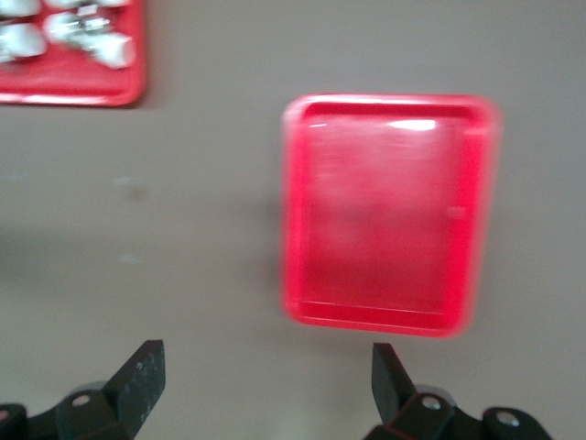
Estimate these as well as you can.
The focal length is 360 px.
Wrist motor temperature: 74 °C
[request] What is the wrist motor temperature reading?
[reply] 74 °C
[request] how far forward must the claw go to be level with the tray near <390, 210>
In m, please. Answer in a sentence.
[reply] The tray near <390, 210> lies ahead of the gripper tips, along the gripper axis, by 0.355 m.
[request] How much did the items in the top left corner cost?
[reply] Can't tell from the photo
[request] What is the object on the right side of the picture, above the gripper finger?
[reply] An empty pinkish-red tray
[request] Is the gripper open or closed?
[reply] The gripper is open.
